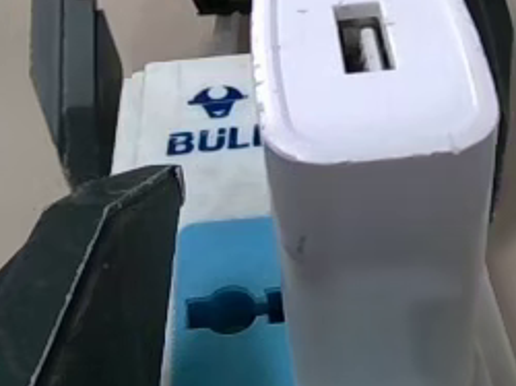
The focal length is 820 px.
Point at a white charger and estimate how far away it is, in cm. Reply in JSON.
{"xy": [376, 182], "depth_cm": 8.3}
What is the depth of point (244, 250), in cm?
12.2
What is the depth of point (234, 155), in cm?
14.0
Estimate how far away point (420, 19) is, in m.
0.099
